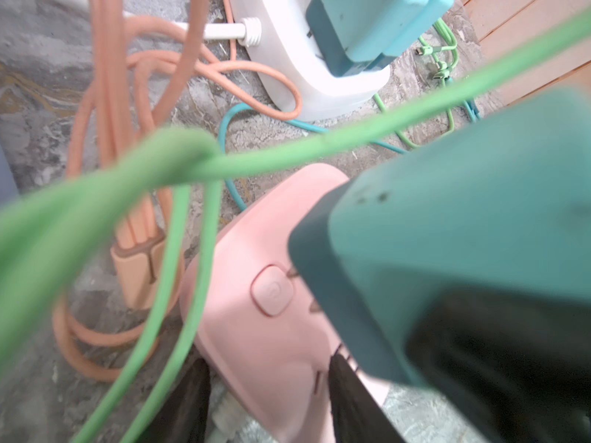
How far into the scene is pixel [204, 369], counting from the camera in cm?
8.3 centimeters
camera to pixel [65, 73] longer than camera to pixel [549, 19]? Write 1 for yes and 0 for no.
0
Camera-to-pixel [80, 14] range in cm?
10.3 centimeters
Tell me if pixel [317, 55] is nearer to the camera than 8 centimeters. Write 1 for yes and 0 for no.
0
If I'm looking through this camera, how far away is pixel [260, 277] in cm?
8.7 centimeters
